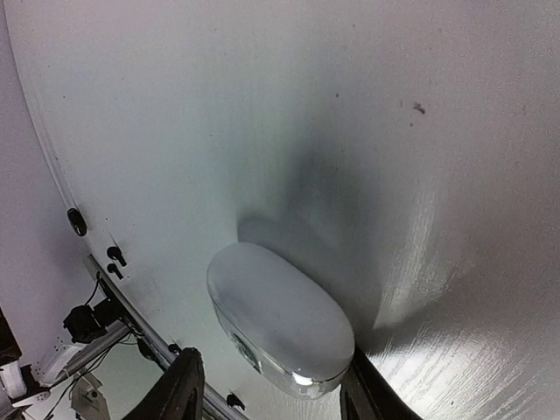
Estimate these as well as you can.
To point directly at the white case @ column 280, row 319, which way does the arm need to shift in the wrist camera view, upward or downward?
up

